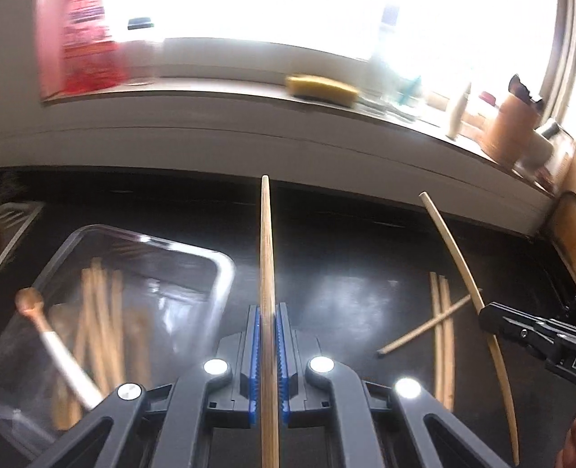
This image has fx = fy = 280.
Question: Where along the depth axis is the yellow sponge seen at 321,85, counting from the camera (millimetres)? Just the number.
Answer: 349

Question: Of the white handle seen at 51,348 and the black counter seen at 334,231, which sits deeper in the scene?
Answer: black counter

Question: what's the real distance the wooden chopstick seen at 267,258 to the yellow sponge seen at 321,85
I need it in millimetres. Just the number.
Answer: 306

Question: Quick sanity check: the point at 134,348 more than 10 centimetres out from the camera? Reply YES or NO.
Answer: YES

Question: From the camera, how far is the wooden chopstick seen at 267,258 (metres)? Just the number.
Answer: 0.145

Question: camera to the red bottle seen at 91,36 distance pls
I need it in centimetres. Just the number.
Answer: 25.5

